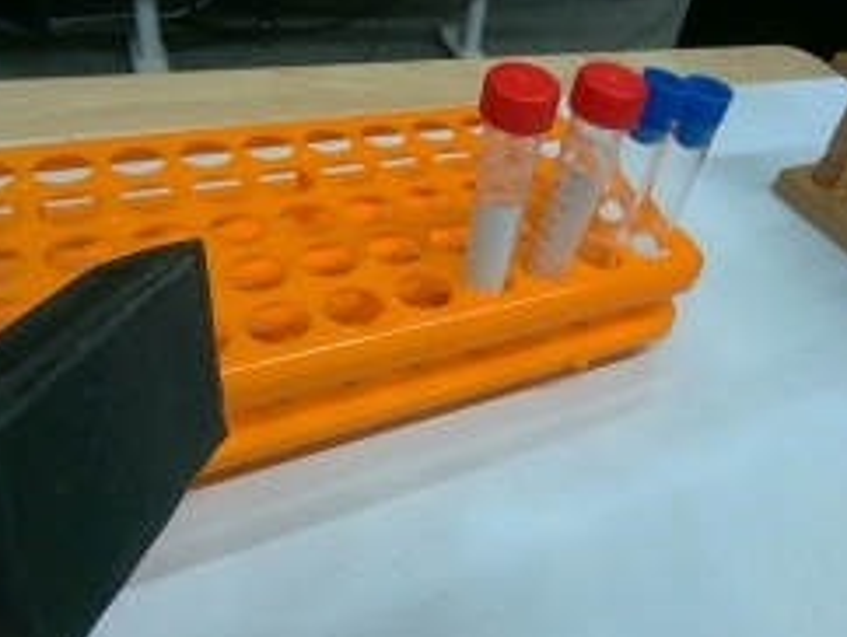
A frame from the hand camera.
**Question:** the red cap at (519, 89) how wide
(Unit: centimeters) Tell me briefly.
**Answer:** 2.0 cm, roughly.

